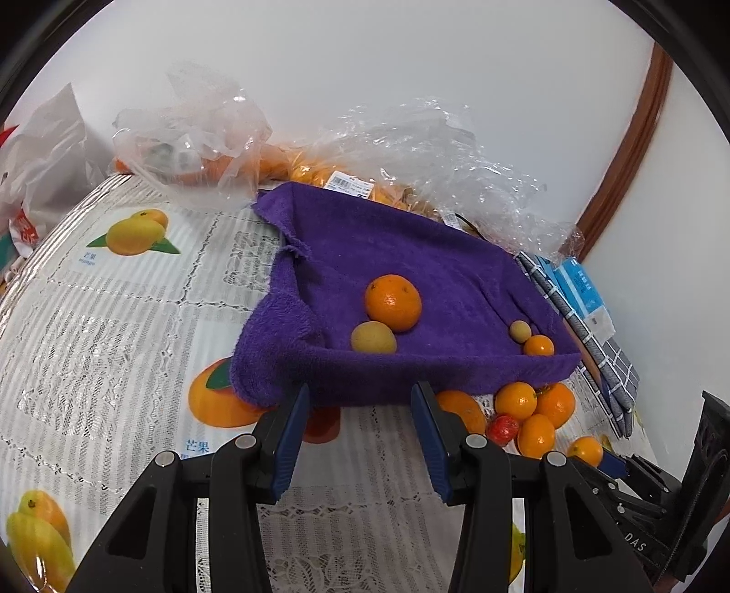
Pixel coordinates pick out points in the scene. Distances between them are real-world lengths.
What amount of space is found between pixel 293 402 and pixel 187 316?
0.332 ft

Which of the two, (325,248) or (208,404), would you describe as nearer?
(208,404)

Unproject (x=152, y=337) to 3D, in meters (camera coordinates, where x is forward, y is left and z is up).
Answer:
(0.129, 0.120, -0.012)

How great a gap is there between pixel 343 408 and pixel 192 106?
0.259 metres

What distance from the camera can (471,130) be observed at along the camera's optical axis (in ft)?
1.281

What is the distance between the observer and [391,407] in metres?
0.166

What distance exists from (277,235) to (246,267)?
61 millimetres

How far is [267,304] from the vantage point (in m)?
0.123

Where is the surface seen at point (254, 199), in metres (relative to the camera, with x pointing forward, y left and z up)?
(0.267, 0.113, 0.126)

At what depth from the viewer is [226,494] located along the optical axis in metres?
0.053

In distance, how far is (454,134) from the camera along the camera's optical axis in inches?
15.24

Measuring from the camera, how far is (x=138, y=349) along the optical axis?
0.120 meters

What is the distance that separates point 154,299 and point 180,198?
14.3cm

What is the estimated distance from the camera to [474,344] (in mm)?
236

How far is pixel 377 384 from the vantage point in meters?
0.146

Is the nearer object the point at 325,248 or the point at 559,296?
the point at 325,248

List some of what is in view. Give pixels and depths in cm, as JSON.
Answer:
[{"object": "purple towel", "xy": [388, 255], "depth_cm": 28.5}]

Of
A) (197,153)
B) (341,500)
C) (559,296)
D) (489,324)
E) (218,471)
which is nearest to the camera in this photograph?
(218,471)
